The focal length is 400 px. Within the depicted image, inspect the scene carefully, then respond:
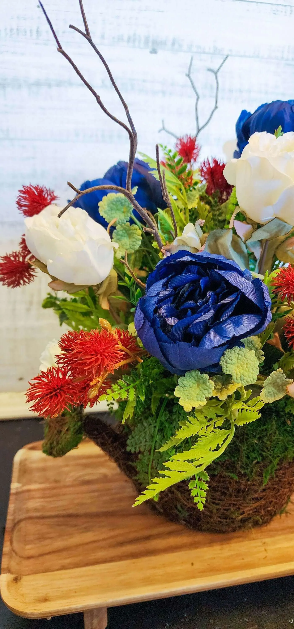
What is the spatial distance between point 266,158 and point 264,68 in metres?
0.60

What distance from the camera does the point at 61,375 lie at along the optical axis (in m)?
0.29

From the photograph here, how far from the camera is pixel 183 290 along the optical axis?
0.87ft

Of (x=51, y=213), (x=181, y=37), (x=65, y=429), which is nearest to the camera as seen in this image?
(x=51, y=213)

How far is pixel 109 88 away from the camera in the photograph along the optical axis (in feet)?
2.30

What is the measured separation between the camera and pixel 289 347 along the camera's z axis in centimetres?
34

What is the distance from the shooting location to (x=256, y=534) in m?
0.48

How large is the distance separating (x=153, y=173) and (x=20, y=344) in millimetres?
603

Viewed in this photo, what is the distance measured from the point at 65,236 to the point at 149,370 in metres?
0.13

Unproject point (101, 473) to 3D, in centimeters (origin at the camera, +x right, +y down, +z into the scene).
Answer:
(-7, 23, 58)

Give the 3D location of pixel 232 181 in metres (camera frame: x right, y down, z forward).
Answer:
(0.07, -0.11, 0.32)

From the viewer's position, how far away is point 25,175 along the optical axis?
73cm

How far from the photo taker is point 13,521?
1.67ft

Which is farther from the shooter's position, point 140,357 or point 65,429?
point 65,429

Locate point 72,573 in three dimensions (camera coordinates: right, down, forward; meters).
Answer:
(-0.08, 0.28, 0.43)

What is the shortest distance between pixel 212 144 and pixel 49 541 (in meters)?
0.71

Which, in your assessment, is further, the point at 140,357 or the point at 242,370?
the point at 140,357

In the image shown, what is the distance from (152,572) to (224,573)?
0.08m

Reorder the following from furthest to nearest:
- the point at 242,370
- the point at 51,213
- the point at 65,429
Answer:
the point at 65,429 > the point at 51,213 > the point at 242,370

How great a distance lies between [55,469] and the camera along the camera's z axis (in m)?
0.59

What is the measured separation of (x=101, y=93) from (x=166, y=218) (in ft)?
1.54

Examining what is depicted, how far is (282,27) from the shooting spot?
2.35 ft

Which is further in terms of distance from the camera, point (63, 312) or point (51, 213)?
point (63, 312)
